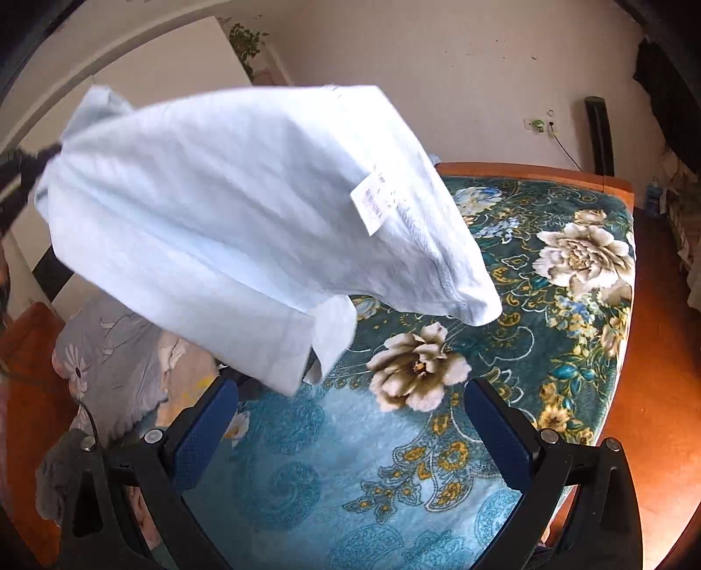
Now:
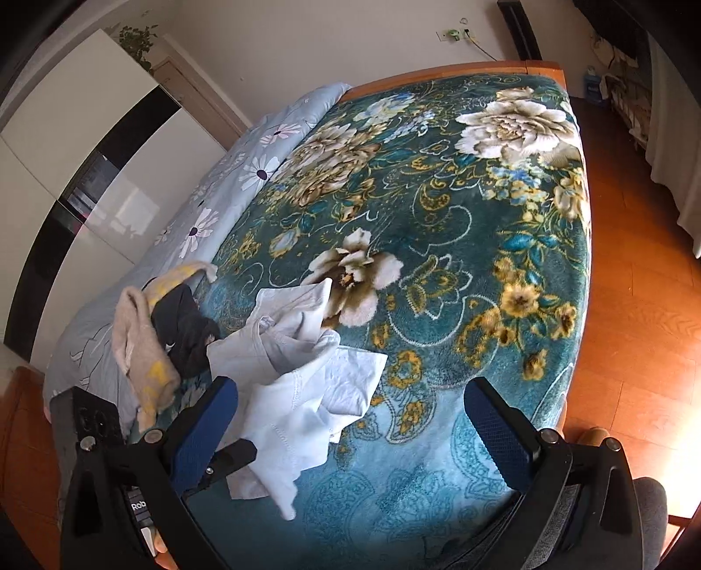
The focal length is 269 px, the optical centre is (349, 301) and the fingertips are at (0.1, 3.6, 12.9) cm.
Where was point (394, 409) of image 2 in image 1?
[437, 485]
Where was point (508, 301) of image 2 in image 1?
[545, 419]
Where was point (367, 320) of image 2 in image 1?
[431, 408]
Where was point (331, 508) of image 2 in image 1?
[359, 552]
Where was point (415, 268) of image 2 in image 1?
[480, 375]
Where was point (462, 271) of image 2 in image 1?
[517, 387]
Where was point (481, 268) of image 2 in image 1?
[531, 388]
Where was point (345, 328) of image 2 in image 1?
[410, 409]
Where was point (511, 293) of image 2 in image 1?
[548, 413]
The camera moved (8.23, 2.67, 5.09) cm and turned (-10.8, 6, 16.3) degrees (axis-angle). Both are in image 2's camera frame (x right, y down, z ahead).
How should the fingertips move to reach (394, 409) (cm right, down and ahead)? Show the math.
In image 1: (437, 485)
Lens distortion: too large to triangulate
Depth ≈ 24.7 cm
Right of the camera ≈ 4.5 cm
Down from the camera ≈ 10.7 cm
Offset = (right, down, depth) − fingertips = (4.5, 10.7, 24.7) − (0.1, 3.6, 12.9) = (4.4, 7.1, 11.8) cm
If I closed now, would that point be between the fingertips? no
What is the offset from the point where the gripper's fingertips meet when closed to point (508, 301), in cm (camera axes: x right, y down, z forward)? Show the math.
In image 1: (545, 419)
Lens distortion: too large to triangulate
Depth ≈ 23.9 cm
Right of the camera ≈ 16.1 cm
Down from the camera ≈ 0.1 cm
Offset = (right, down, depth) − fingertips = (16.1, 0.1, 23.9) − (0.1, 3.6, 12.9) = (16.0, -3.5, 11.0) cm
If I closed now, would that point be between the fingertips? no
